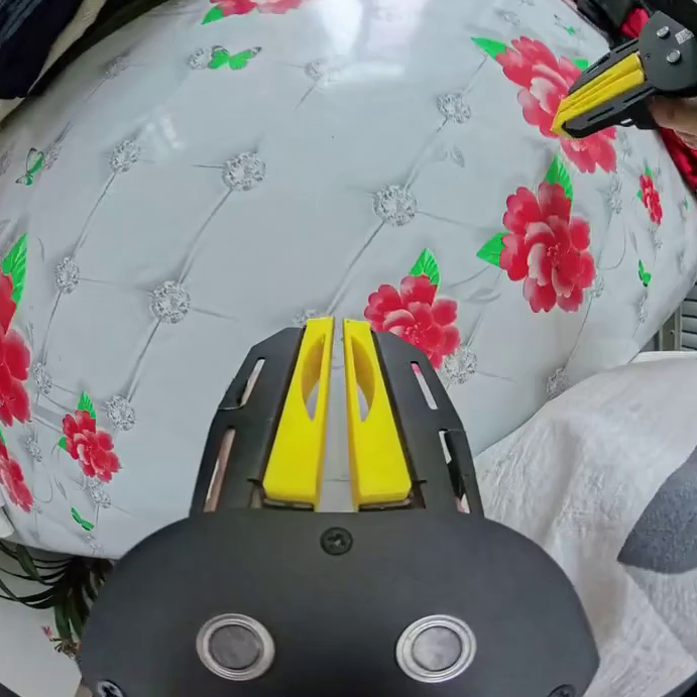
Estimate how far from the lens the point at [134, 397] is. Answer in m. -> Its depth is about 0.218 m.
Can you tell how far the point at [343, 281] is from the camera? Answer in m. -> Close to 0.218 m.
Quick one: the point at [566, 354] nearer the lens than the point at [185, 327]? Reply YES or NO. -> NO
Range to the point at [286, 493]? Answer in m. -> Somewhere near 0.064 m.
What's the distance to the point at [145, 135] from the camera position? Answer in m. -> Its depth is about 0.171 m.
Estimate the distance from the camera to the point at [360, 310]. Answer in m. -> Its depth is about 0.223 m.
The point at [145, 135] is how far from the point at [343, 281]? Answer in m. -> Straight line: 0.235 m.
